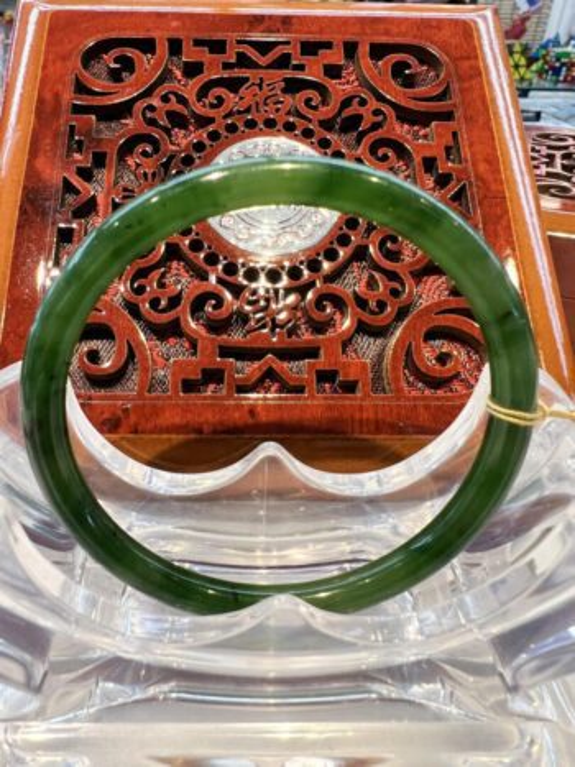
| distance from camera to the dark green jade bracelet | 16.7 centimeters |
| camera range to the openwork carved panel near (262, 257) | 24.8 centimeters |
| real distance the openwork carved panel near (262, 257) to the dark green jade bracelet near (243, 194) | 8.0 centimeters |
| the spot at pixel (252, 235) camera range | 25.0 centimeters |
